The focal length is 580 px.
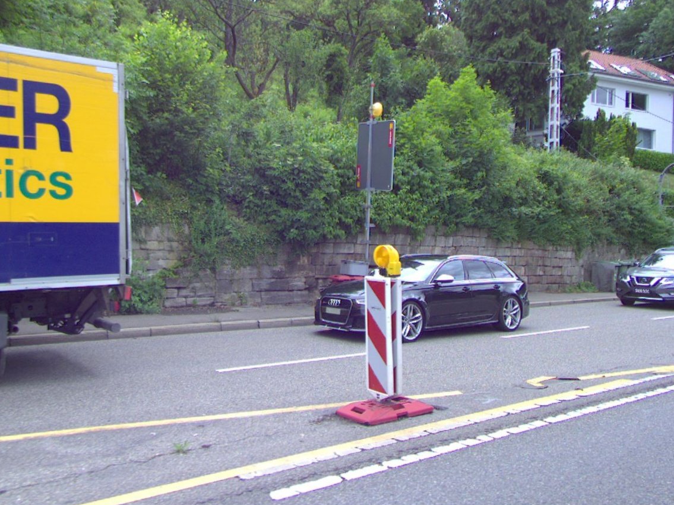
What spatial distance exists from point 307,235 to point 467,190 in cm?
566

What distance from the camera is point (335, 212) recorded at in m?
14.6

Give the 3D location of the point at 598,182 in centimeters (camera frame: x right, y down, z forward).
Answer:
(998, -263, 2445)

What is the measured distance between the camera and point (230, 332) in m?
10.0

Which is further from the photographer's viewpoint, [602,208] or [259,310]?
[602,208]

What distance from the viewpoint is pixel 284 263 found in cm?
1403

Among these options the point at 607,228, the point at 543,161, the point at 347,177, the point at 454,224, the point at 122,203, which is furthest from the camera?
the point at 607,228

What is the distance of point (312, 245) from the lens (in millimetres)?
14601

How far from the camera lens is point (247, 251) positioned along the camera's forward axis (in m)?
13.3

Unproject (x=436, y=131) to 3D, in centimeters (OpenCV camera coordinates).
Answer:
(291, -352, 1828)

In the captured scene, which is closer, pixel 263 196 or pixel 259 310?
pixel 259 310

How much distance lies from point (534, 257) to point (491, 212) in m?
3.03

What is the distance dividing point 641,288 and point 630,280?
37 cm

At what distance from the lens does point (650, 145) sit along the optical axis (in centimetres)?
5584

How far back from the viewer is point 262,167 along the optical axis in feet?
47.1

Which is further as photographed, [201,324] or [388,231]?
[388,231]

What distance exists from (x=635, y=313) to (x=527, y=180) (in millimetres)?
6275

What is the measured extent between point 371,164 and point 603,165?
1554 cm

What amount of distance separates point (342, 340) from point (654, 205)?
22.1 metres

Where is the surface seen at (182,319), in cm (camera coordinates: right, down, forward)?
(-280, 116, 1025)

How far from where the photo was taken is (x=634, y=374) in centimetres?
784

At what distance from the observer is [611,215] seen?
24.5 metres

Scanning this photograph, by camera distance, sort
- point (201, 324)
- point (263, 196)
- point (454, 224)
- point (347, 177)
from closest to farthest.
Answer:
point (201, 324)
point (263, 196)
point (347, 177)
point (454, 224)
